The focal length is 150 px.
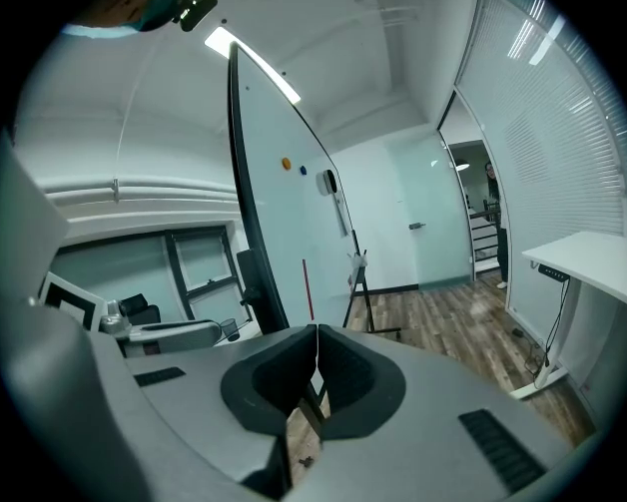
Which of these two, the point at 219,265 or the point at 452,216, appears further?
the point at 219,265

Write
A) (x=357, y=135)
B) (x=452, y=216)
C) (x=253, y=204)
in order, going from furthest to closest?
(x=357, y=135), (x=452, y=216), (x=253, y=204)

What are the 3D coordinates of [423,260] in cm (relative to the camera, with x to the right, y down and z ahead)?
(167.1, 15.4, 197.3)

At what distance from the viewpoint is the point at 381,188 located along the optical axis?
2091 millimetres

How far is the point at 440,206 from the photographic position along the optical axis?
1.725 meters

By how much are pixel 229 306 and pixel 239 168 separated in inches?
101.46

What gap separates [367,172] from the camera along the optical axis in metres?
2.146

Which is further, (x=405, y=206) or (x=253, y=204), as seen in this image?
(x=405, y=206)

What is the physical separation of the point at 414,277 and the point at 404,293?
301 mm

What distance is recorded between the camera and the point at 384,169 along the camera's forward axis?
79.19 inches

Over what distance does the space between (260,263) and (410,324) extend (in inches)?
74.02

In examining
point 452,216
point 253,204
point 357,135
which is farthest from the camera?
point 357,135

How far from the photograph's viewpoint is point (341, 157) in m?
2.297

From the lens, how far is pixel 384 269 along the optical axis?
7.535 feet

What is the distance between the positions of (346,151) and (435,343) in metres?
2.883

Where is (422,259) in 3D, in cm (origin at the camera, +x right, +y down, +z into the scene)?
(165.4, 13.9, 197.7)

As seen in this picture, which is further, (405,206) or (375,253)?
(375,253)

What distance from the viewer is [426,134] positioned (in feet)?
5.228

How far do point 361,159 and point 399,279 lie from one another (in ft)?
6.737

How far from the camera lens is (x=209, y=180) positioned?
1.865 m

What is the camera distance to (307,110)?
6.887 feet

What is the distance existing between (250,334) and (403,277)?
2.646 m

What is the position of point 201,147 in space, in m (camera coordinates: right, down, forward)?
(-1.724, -1.581, 1.718)
